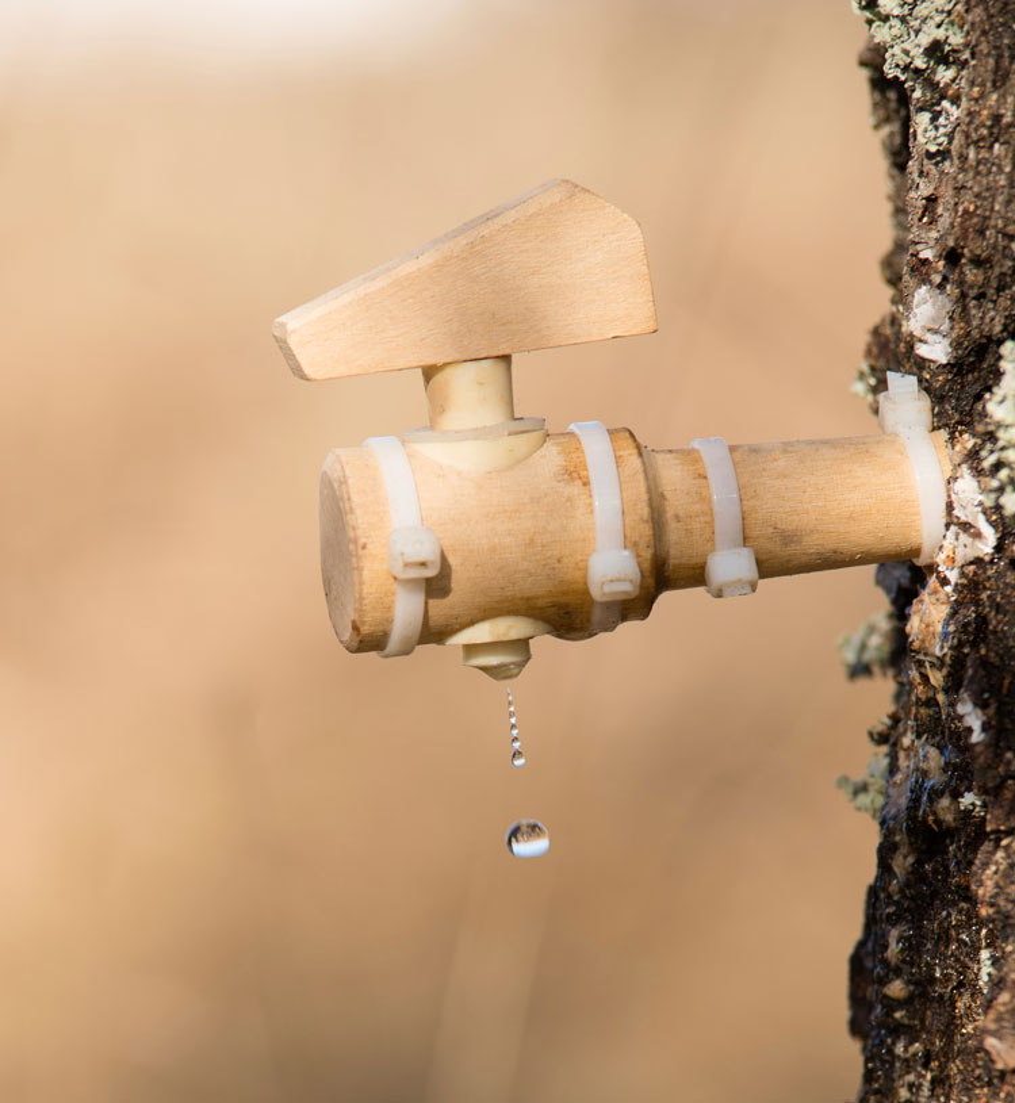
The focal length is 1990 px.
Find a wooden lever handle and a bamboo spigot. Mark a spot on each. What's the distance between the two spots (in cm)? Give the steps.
Wooden lever handle: pixel (485, 291), depth ≈ 31.6 cm
Bamboo spigot: pixel (546, 485), depth ≈ 31.6 cm
Gap in the image plane ≈ 3.2 cm
Depth gap = 31.6 − 31.6 = 0.0 cm
Straight-line distance = √(gap in the image plane² + depth gap²) = √(3.2² + 0.0²) = 3.2 cm
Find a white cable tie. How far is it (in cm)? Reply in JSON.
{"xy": [403, 546], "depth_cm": 30.7}
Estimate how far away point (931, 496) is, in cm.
32.9
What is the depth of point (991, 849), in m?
0.33
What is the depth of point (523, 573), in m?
0.32
